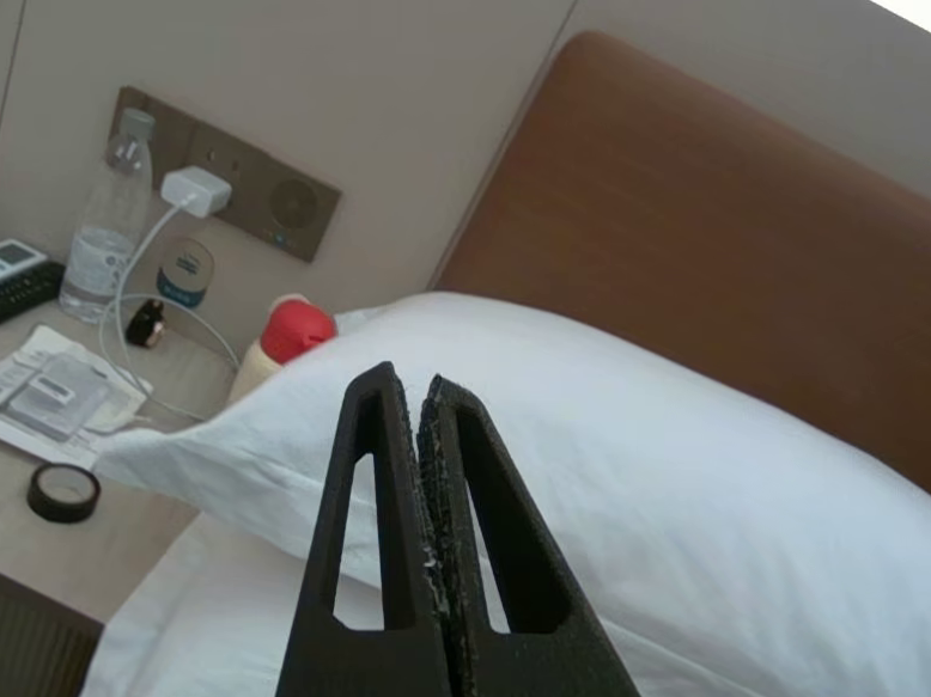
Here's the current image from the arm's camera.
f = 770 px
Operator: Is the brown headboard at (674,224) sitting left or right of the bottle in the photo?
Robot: Right
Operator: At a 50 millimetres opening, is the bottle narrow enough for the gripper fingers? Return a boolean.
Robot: False
